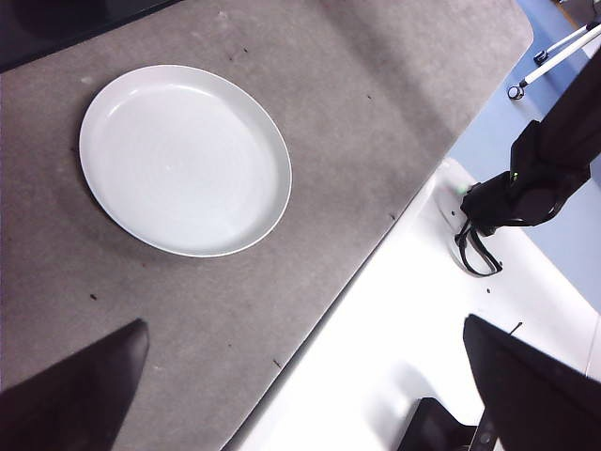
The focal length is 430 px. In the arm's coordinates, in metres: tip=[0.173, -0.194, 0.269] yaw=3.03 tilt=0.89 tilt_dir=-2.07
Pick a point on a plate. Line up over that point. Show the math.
Plate: at (184, 157)
Where the gripper would land: (171, 394)
Offset right in the image ≈ -0.018 m (measured in the arm's xy plane; from this camera angle, the point appears right of the landing spot)
Offset up in the image ≈ 0.201 m
Image right, in the arm's axes = (cos(yaw), sin(yaw)) = (cos(3.03), sin(3.03)) = (-0.994, 0.111)
Image up, in the arm's axes = (-sin(yaw), cos(yaw)) = (-0.111, -0.994)
Move = offset right × image right + offset up × image up = -0.018 × (-0.994, 0.111) + 0.201 × (-0.111, -0.994) = (-0.004, -0.202) m
Goal = tip + move = (0.173, -0.194) + (-0.004, -0.202) = (0.169, -0.396) m
Length of the move = √((-0.004)² + (-0.202)²) = 0.202 m
Lined up to begin with (within 0.02 m)? 0.202 ≥ 0.02, so no
